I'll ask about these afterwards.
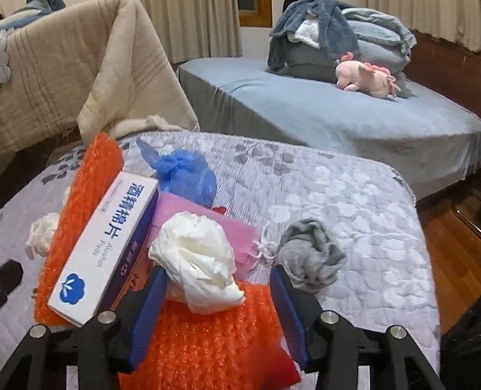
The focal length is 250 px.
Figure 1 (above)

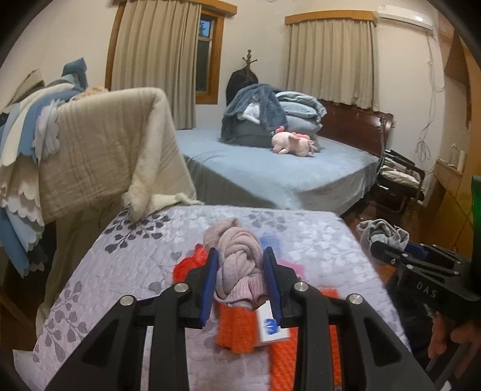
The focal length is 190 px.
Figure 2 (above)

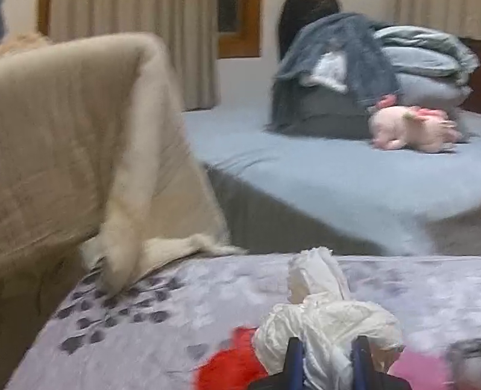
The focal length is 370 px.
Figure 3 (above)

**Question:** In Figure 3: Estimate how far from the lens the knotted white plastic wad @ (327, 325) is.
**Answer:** Somewhere near 11.6 cm.

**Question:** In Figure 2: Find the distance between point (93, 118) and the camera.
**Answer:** I'd say 27.8 cm.

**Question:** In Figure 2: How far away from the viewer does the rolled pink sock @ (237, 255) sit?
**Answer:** It's 11.9 cm away.

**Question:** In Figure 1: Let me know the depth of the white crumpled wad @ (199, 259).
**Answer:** Approximately 11.3 cm.

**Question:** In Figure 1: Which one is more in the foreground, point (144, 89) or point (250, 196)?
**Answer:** I'd say point (250, 196).

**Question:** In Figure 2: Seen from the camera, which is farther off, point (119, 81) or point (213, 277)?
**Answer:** Point (119, 81) is the farther one.

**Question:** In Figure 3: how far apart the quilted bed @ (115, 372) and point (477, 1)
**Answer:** Roughly 282.2 cm in a straight line.

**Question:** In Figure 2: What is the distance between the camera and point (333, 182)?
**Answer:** Maybe 90.5 cm.

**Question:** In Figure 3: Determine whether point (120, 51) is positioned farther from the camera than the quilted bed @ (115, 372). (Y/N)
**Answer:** Y

